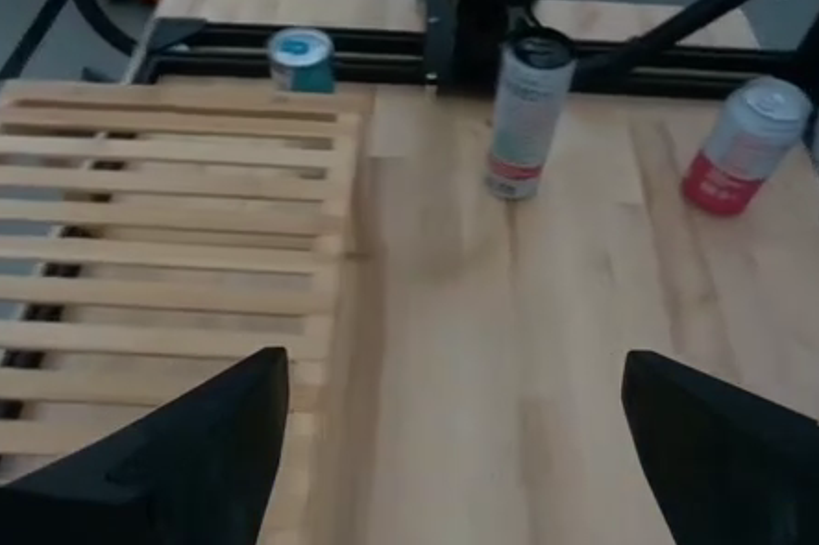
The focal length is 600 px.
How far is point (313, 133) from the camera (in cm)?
39.1
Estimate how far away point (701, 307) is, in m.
0.525
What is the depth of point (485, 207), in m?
0.582
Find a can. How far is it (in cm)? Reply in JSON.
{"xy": [764, 117], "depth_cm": 49.2}
